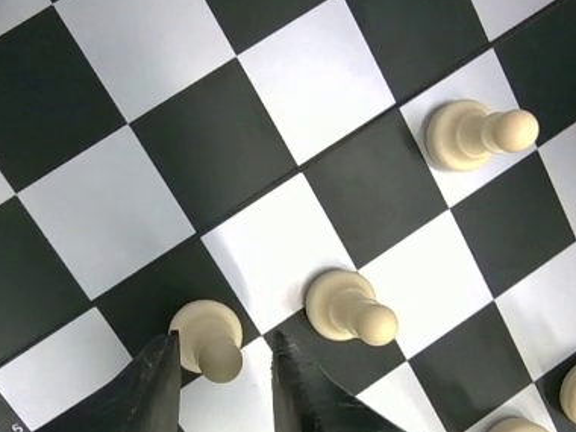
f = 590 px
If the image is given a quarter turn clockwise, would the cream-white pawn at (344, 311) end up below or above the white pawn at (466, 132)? above
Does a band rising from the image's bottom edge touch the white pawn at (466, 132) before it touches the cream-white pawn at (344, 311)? no
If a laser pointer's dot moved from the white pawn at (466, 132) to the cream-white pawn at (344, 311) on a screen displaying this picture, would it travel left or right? left
